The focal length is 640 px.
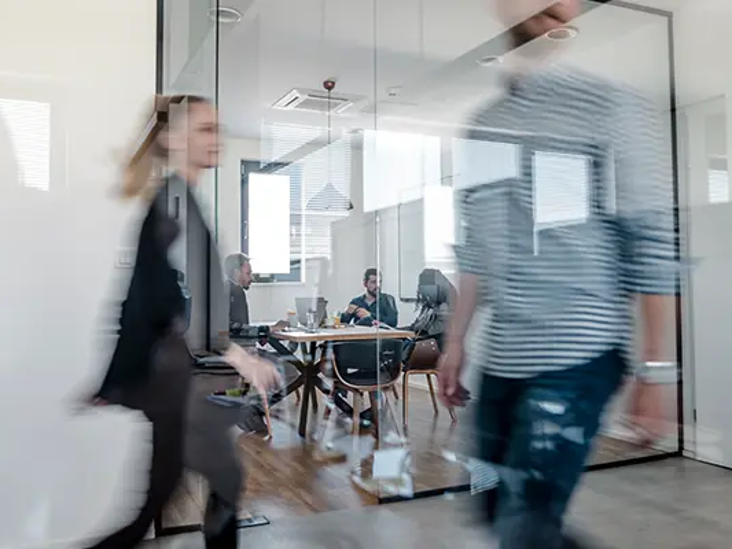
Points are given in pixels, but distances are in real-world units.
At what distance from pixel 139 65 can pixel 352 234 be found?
7.17 feet

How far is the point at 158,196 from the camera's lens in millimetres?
1721

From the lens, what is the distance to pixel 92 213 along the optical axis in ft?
7.82

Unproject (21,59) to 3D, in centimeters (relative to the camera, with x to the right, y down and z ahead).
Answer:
(-124, -77, 233)

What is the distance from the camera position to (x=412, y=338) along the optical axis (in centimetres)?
371

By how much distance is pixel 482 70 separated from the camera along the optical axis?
8.36 ft

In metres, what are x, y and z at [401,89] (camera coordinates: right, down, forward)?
(0.24, -1.23, 4.28)

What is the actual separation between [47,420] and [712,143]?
10.9 ft

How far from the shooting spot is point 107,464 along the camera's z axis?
2360mm

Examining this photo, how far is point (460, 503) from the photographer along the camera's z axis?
8.62ft

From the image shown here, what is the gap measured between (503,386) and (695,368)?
279cm

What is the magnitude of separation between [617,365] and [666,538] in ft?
5.95

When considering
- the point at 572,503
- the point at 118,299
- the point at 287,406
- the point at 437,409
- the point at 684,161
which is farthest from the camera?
the point at 287,406

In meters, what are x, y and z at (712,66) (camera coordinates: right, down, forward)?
(1.81, -1.09, 3.31)

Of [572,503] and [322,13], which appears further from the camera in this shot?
[322,13]

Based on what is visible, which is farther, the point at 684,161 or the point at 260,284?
the point at 260,284

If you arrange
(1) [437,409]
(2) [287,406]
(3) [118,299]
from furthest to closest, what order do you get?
(2) [287,406] → (1) [437,409] → (3) [118,299]

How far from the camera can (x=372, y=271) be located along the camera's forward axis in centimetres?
423

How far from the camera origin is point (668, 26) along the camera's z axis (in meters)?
3.52

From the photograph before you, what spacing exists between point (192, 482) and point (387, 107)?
3.27 meters

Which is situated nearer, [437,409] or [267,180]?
[437,409]

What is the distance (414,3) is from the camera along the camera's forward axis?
3.44m

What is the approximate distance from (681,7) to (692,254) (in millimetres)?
1362
